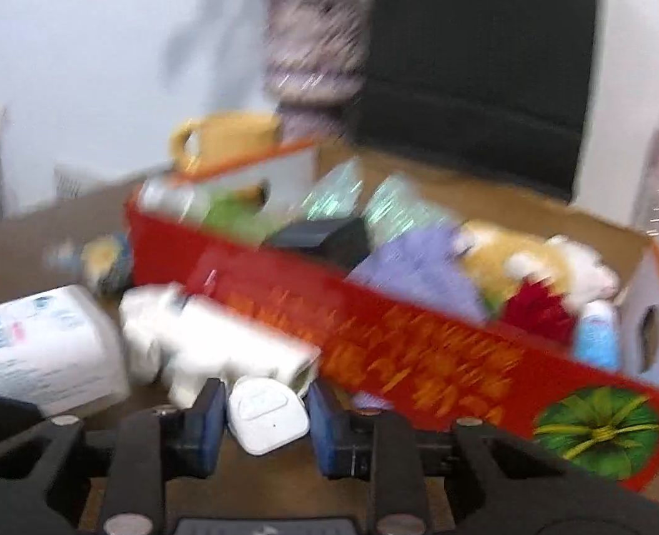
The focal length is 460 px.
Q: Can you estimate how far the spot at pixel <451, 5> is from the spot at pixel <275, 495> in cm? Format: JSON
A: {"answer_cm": 45.7}
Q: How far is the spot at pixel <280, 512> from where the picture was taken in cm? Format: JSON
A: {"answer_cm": 16.8}
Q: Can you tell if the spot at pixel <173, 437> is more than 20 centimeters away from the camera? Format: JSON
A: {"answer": false}
